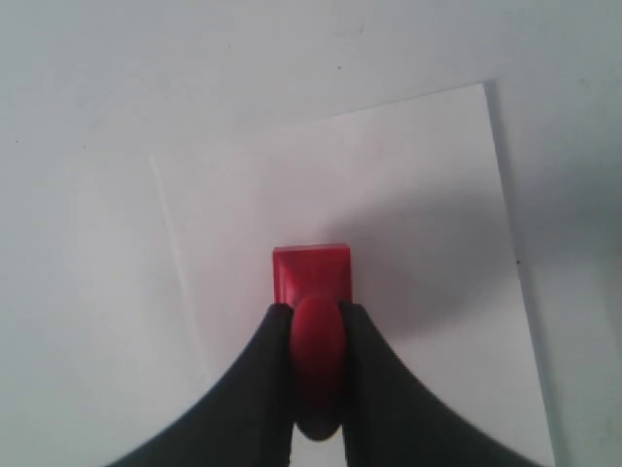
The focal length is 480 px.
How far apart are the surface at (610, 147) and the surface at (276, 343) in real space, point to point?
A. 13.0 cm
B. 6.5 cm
A. 13.0 cm
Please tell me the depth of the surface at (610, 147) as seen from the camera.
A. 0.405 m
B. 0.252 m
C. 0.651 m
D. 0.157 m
D. 0.157 m
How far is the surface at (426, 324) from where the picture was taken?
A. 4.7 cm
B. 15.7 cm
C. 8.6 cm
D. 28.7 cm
B. 15.7 cm
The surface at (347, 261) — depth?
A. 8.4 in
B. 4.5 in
B. 4.5 in
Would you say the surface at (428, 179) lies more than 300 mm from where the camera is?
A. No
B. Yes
A. No
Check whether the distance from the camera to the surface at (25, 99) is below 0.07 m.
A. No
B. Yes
A. No
